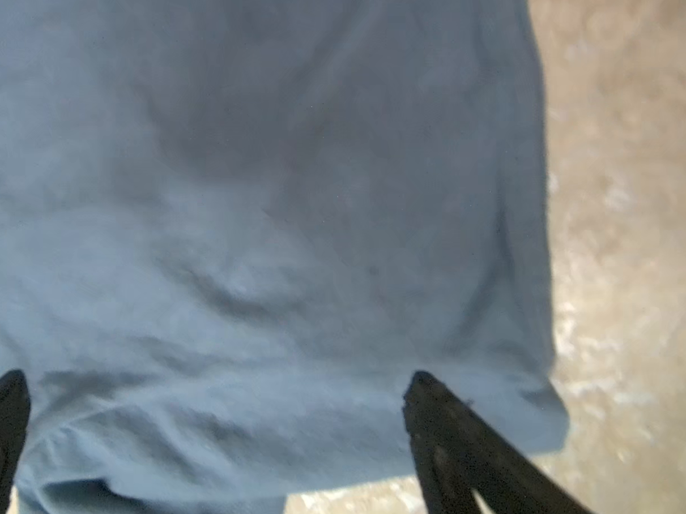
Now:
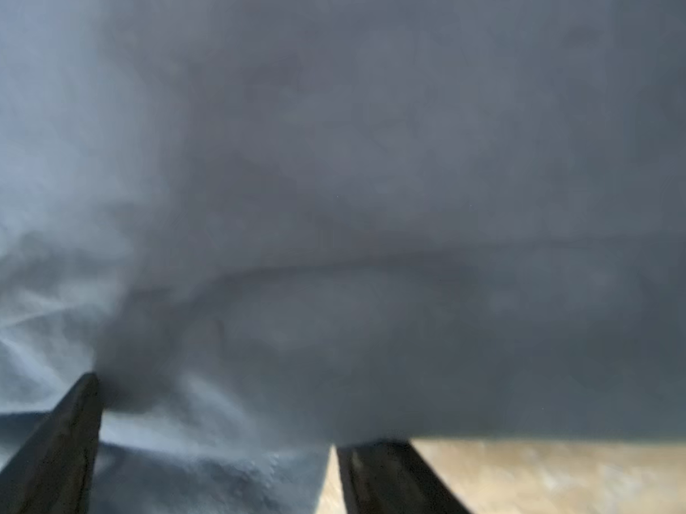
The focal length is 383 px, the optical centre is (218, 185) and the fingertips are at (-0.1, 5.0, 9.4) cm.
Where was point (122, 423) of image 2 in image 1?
[144, 482]
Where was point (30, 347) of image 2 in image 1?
[93, 434]
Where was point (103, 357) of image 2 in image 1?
[141, 439]
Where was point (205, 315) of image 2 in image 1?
[204, 409]
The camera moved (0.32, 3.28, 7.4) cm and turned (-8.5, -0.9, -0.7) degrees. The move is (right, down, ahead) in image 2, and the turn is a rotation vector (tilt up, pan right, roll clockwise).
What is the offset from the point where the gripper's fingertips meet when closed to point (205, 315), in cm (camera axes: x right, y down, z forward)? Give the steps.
Same point in image 1: (204, 409)
Lens distortion: small, but non-square pixels can throw off triangulation
Depth ≈ 9.5 cm
Right of the camera ≈ -0.3 cm
Down from the camera ≈ 3.0 cm
Offset = (right, down, depth) - fingertips = (-0.3, 3.0, 9.5) - (-0.1, 5.0, 9.4) = (-0.2, -2.0, 0.1) cm
If I closed now, would that point be between the fingertips? maybe
